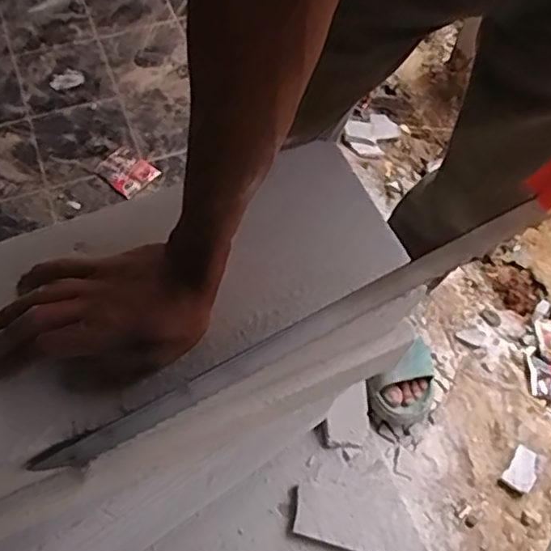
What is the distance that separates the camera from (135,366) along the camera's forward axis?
18.84 inches

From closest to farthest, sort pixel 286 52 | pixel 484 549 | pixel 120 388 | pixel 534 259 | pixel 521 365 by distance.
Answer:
pixel 286 52 → pixel 120 388 → pixel 484 549 → pixel 521 365 → pixel 534 259

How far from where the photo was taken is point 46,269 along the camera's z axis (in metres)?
0.512

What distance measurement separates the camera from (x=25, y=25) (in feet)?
4.770

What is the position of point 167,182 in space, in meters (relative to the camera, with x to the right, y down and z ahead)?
(-0.220, -0.192, 1.278)

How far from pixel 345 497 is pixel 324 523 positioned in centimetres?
5.4

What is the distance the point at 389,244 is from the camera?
0.556 m

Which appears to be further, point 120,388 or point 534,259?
point 534,259

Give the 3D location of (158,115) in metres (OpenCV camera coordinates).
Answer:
(-0.252, -0.347, 1.337)

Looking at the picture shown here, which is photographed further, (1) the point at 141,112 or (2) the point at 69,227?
(1) the point at 141,112

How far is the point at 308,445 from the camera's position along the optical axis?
3.482ft

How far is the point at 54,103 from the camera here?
1352mm

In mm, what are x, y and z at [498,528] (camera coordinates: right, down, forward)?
(354, 400, 1069)

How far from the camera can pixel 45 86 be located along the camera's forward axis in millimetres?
1367

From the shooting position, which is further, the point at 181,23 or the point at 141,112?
the point at 181,23

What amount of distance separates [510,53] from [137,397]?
45.0 centimetres

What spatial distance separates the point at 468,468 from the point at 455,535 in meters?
0.117

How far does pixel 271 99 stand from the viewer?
0.384 m

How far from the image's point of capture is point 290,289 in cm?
53.4

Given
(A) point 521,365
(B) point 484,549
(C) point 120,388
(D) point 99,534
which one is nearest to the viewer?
(C) point 120,388

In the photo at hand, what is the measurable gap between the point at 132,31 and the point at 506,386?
1135 millimetres

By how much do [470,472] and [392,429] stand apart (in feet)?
0.503

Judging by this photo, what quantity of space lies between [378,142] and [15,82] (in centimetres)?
83.9
